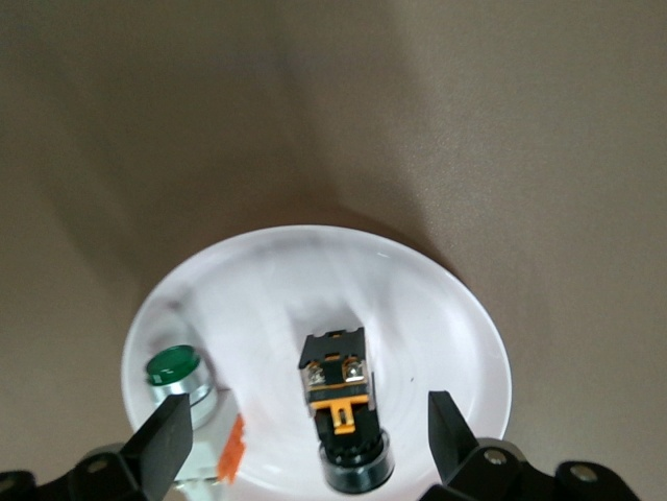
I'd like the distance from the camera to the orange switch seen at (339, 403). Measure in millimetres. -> Somewhere near 171 millimetres.
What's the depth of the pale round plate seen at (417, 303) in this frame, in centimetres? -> Maybe 18.8 centimetres.
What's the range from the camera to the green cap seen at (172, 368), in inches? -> Its depth is about 7.2 inches.
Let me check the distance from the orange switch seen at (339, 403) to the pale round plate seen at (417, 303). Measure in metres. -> They're about 0.057 metres apart.
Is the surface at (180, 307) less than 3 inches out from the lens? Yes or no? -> No
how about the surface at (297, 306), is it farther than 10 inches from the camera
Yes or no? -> No
